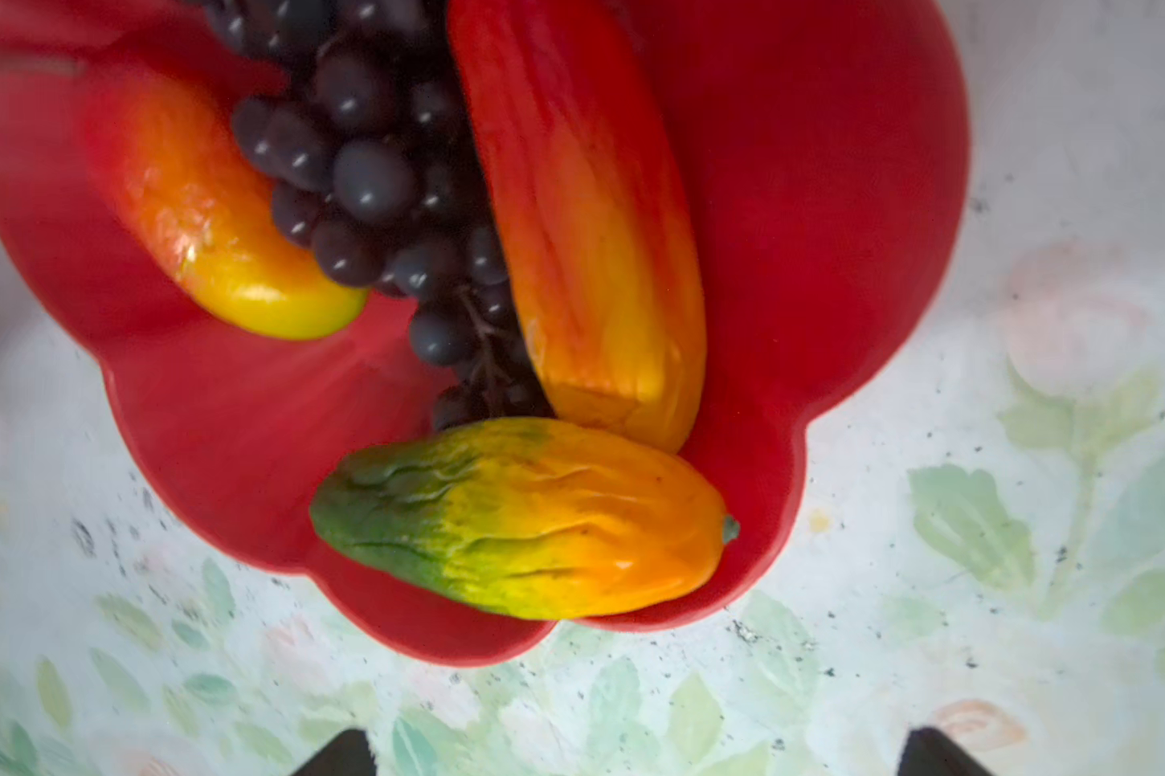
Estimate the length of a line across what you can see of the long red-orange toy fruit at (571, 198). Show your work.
Physical size ≈ 4.9 cm
Opposite edges: (495, 217), (680, 172)
Apparent size = √((680 − 495)² + (217 − 172)²) = 190 px
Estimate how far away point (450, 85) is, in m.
0.132
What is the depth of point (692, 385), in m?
0.143
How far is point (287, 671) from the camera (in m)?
0.274
